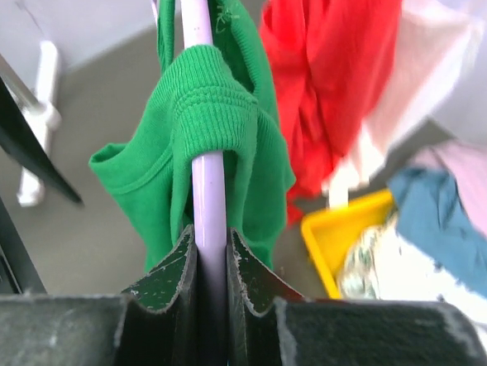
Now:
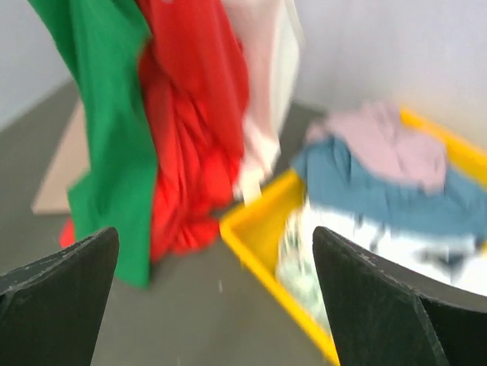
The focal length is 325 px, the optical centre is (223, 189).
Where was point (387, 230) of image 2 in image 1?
[462, 286]
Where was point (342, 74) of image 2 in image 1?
[483, 98]
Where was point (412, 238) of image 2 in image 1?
[484, 300]
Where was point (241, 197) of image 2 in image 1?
[327, 194]
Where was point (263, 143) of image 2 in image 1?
[369, 152]
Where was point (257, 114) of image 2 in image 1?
[377, 124]
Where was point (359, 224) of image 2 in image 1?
[437, 269]
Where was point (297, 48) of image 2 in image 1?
[456, 79]
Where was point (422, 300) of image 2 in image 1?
on the gripper
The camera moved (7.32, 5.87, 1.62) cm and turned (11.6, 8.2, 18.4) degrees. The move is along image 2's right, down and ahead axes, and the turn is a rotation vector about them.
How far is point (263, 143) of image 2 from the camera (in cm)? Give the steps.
In image 1: (369, 152)
Lens distortion: small
With the camera's turn undone = (369, 152) rotated by (-11.6, -8.2, -18.4) degrees = (308, 183)
Disparity in x = 308 − 263 = 45 px
Pixels from centre = 308 − 223 = 85 px
Depth = (focal length × move right − pixels from centre × move ahead) / disparity = (325 × 7.32 − 85 × 1.62) / 45 = (2379 − 137.7) / 45 = 2241.3 / 45 = 49.8 cm
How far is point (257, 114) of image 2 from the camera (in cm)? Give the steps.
In image 1: (377, 124)
Lens distortion: small
With the camera's turn undone = (377, 124) rotated by (-11.6, -8.2, -18.4) degrees = (305, 157)
Disparity in x = 305 − 257 = 48 px
Pixels from centre = 305 − 223 = 82 px
Depth = (focal length × move right − pixels from centre × move ahead) / disparity = (325 × 7.32 − 82 × 1.62) / 48 = (2379 − 132.84) / 48 = 2246.16 / 48 = 46.8 cm
